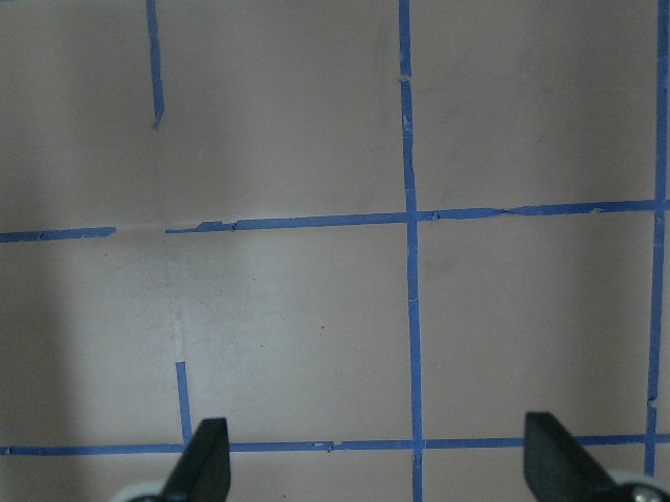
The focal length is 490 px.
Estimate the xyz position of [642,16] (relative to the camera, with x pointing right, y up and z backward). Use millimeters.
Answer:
(284, 219, -449)

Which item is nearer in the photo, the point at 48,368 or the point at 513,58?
the point at 513,58

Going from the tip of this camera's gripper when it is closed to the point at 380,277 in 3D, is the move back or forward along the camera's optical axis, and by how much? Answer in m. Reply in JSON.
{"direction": "forward", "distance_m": 0.336}

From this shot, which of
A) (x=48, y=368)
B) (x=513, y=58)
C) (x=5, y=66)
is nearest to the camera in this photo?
(x=513, y=58)

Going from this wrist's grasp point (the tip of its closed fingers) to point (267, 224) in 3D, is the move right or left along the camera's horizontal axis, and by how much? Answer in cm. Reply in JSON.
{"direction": "left", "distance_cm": 8.3}

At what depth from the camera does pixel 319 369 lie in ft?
1.680

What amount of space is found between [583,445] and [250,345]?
362 mm

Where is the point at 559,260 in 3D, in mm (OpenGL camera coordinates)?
(220, -10, -483)

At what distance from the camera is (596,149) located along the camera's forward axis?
0.467 metres

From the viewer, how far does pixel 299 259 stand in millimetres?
499

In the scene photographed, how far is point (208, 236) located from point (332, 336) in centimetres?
16.4

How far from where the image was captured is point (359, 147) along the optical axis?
1.577 feet

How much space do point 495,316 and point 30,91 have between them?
0.525 meters

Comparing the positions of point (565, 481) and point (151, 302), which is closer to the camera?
point (565, 481)

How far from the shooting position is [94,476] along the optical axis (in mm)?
543

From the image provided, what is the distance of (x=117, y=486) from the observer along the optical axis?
1.781ft

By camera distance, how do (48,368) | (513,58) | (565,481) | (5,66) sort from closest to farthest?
(565,481)
(513,58)
(5,66)
(48,368)

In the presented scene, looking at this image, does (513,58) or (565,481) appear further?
(513,58)

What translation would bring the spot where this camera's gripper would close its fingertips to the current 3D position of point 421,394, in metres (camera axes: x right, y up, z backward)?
(0.076, -0.093, -0.349)

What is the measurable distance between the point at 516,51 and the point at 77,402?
581mm

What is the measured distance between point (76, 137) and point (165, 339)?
22.7 centimetres

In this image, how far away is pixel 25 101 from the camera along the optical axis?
1.623 feet

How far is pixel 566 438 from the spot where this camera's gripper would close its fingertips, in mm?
59

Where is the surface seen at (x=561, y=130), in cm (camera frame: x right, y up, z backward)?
(21.5, 11.6, -46.7)

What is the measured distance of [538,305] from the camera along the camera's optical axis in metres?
0.490

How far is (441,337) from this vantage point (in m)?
0.500

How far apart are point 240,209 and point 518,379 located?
0.334 metres
